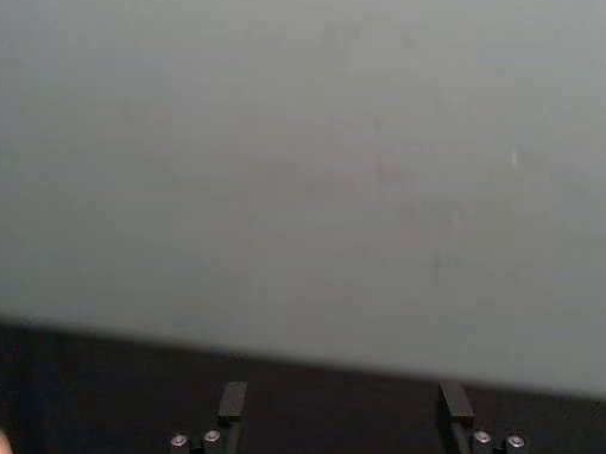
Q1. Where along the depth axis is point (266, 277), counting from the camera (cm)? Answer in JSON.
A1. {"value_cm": 42.6}

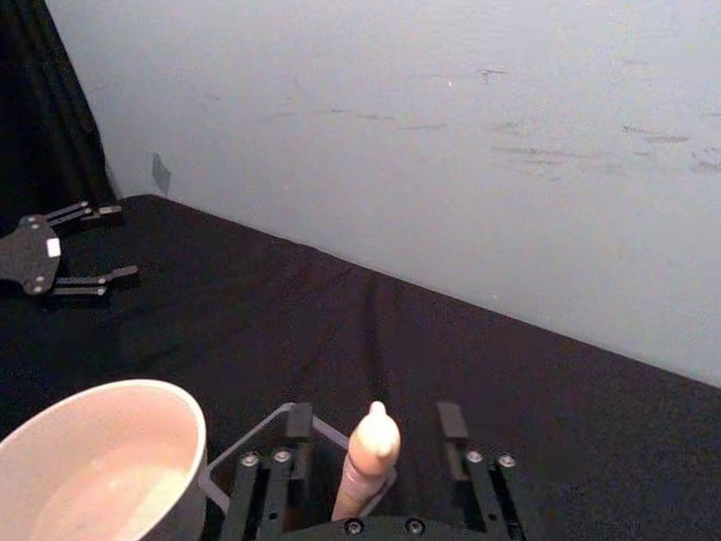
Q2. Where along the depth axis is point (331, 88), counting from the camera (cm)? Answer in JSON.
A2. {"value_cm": 48.1}

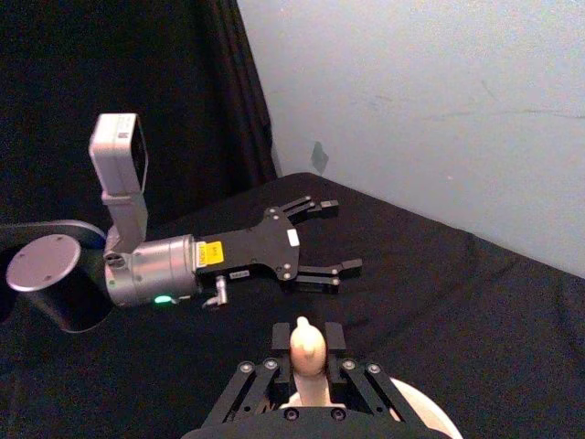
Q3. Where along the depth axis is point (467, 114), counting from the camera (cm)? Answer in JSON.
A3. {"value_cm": 44.8}

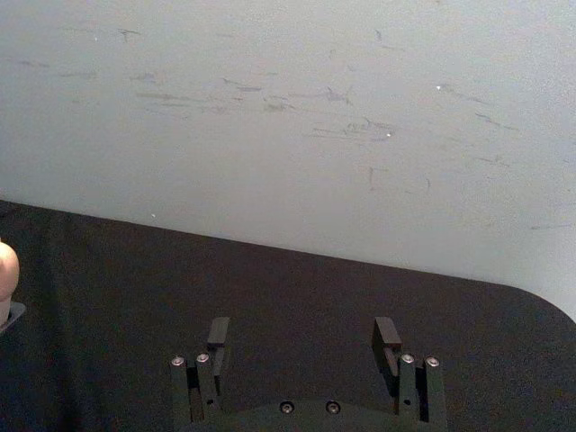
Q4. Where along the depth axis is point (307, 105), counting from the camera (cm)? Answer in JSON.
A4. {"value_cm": 36.1}

